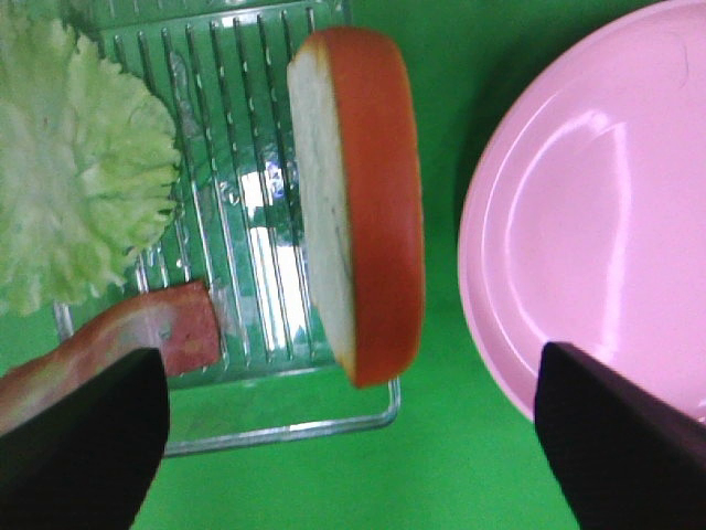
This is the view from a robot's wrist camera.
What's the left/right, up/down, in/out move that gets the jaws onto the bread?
3mm right; 37mm up; 19mm forward
